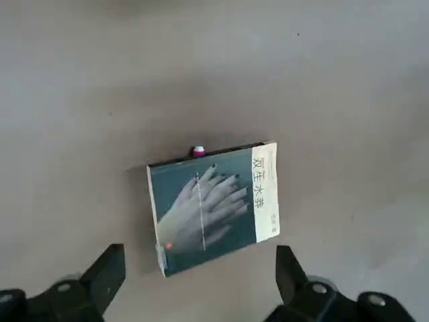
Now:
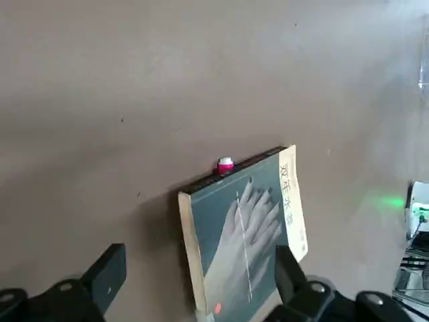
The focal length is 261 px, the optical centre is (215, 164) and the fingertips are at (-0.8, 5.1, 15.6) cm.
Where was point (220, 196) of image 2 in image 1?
[178, 173]
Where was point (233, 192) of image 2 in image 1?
[193, 172]
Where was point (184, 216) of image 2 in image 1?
[149, 182]
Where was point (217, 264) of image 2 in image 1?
[170, 218]
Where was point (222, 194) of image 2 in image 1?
[181, 171]
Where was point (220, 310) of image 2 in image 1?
[170, 247]
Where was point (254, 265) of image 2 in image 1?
[210, 228]
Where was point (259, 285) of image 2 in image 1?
[214, 243]
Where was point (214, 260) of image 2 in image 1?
[167, 215]
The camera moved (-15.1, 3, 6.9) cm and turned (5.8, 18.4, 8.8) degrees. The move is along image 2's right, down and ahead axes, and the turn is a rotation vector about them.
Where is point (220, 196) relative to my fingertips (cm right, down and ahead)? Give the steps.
In image 1: (178, 173)
Lens distortion: small
Corrected for the turn = (178, 173) rotated by (-5.8, -18.4, -8.8) degrees = (89, 215)
Shift in x = 89 - 220 = -131 px
Pixels from centre = 89 - 215 = -126 px
Depth = (focal length * move right - pixels from centre * move ahead) / shift = (261 * (-15.1) - (-126) * 6.9) / (-131) = (-3941.1 - (-869.4)) / (-131) = -3071.7 / (-131) = 23.4 cm
Right of the camera = (x - centre x) * depth / focal length = (220 - 215) * 23.4 / 261 = 0.4 cm
Down from the camera = (y - centre y) * depth / focal length = (196 - 164) * 23.4 / 261 = 2.9 cm
Offset = (right, down, depth) - fingertips = (0.4, 2.9, 23.4) - (-0.8, 5.1, 15.6) = (1.2, -2.2, 7.8) cm
Between the fingers? no
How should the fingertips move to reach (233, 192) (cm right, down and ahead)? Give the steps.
In image 1: (193, 172)
Lens distortion: small
Corrected for the turn = (193, 172) rotated by (-5.8, -18.4, -8.8) degrees = (107, 211)
Shift in x = 107 - 233 = -126 px
Pixels from centre = 107 - 215 = -108 px
Depth = (focal length * move right - pixels from centre * move ahead) / shift = (261 * (-15.1) - (-108) * 6.9) / (-126) = (-3941.1 - (-745.2)) / (-126) = -3195.9 / (-126) = 25.4 cm
Right of the camera = (x - centre x) * depth / focal length = (233 - 215) * 25.4 / 261 = 1.8 cm
Down from the camera = (y - centre y) * depth / focal length = (192 - 164) * 25.4 / 261 = 2.7 cm
Offset = (right, down, depth) - fingertips = (1.8, 2.7, 25.4) - (-0.8, 5.1, 15.6) = (2.6, -2.4, 9.8) cm
Between the fingers? no
